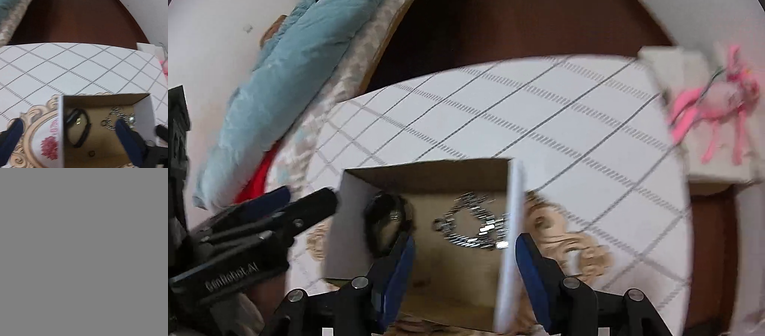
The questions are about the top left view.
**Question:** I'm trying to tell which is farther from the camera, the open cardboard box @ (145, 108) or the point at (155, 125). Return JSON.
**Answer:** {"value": "open cardboard box @ (145, 108)"}

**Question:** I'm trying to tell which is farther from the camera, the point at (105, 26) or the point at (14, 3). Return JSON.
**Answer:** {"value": "point at (105, 26)"}

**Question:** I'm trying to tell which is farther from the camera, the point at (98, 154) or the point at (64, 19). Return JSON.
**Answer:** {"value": "point at (64, 19)"}

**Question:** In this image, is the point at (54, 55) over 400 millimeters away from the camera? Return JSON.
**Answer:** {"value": false}

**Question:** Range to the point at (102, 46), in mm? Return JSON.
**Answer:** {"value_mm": 328}

